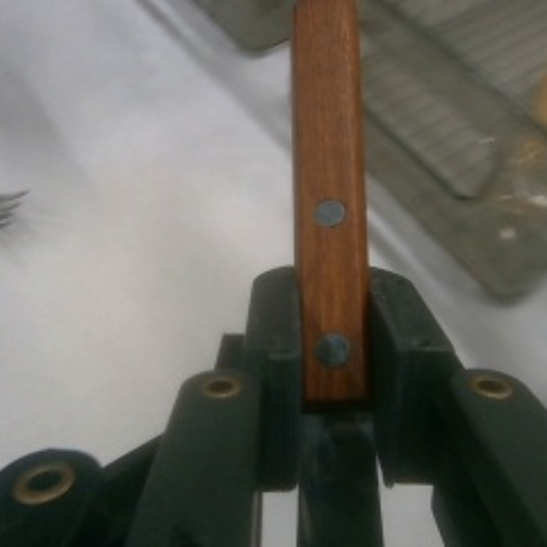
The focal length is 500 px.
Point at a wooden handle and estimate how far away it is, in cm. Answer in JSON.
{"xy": [327, 92], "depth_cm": 9.6}
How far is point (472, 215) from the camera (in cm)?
18.2
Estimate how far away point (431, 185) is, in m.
0.193
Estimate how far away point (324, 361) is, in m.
0.085
